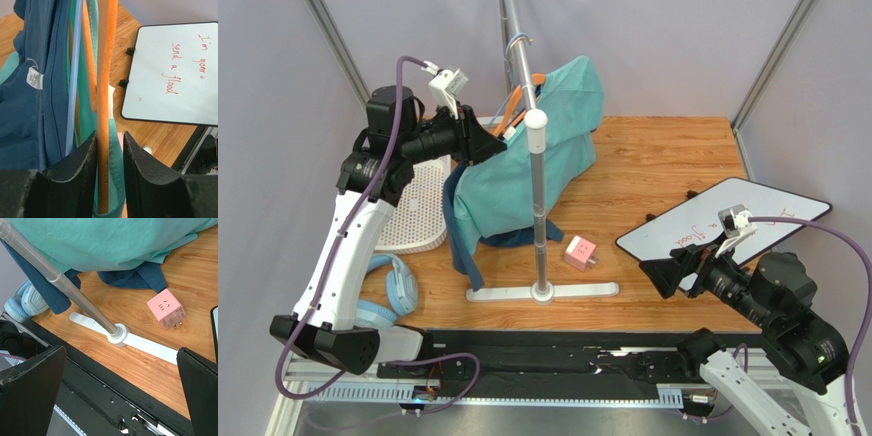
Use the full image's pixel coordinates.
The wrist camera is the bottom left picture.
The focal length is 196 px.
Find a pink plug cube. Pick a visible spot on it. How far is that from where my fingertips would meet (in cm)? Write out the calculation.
Where the fingertips would meet: pixel (119, 348), depth ≈ 14.9 cm
Pink plug cube: pixel (165, 314), depth ≈ 41.7 cm
Ahead = object depth - fingertip depth = 41.7 - 14.9 = 26.8 cm
Right of the fingertips ≈ 9.7 cm
Down from the fingertips ≈ -4.3 cm
Total distance = sqrt(ahead^2 + right^2 + down^2) = sqrt(26.8^2 + 9.7^2 + (-4.3)^2) = 28.8 cm
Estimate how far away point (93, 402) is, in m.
0.479
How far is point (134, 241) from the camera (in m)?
0.423
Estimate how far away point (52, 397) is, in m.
0.123
